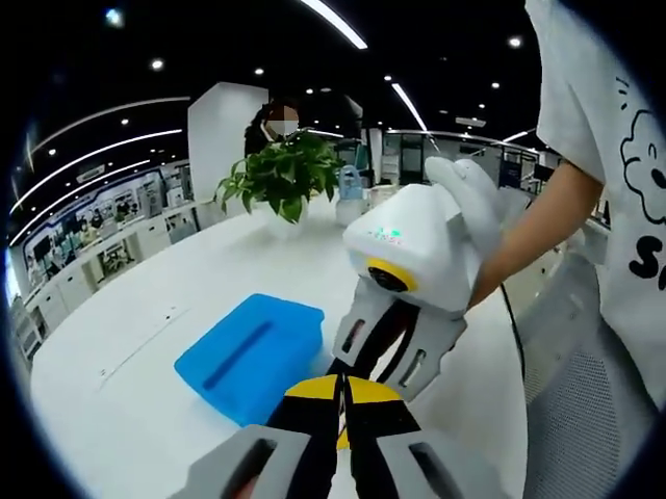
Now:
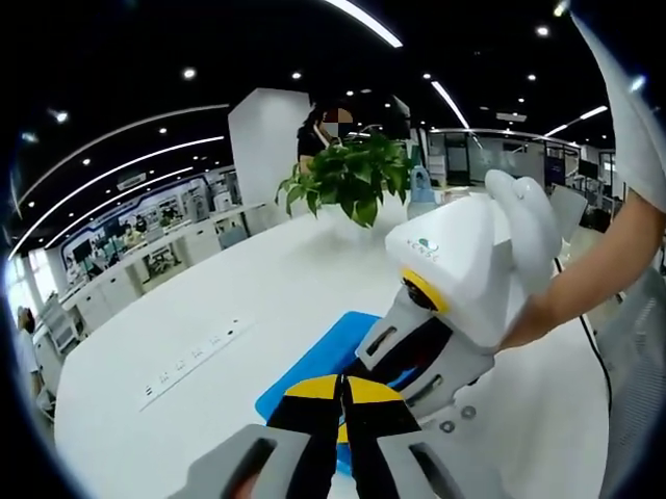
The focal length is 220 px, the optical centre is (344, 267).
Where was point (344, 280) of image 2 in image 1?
[267, 271]
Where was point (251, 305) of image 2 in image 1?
[187, 294]
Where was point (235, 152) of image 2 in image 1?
[191, 146]
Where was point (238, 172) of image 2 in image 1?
[192, 166]
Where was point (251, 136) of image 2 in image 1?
[207, 131]
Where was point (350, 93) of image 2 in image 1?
[309, 91]
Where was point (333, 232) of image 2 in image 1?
[266, 228]
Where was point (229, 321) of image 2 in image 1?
[167, 308]
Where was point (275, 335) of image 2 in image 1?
[202, 318]
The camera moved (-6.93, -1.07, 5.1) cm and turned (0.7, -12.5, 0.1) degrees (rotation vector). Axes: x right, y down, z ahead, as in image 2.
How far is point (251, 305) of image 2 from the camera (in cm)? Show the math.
In image 1: (187, 294)
Lens distortion: too large to triangulate
Depth by eye: about 42.4 cm
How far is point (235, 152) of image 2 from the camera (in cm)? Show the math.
In image 1: (191, 146)
Lens distortion: too large to triangulate
Depth by eye: about 275.9 cm
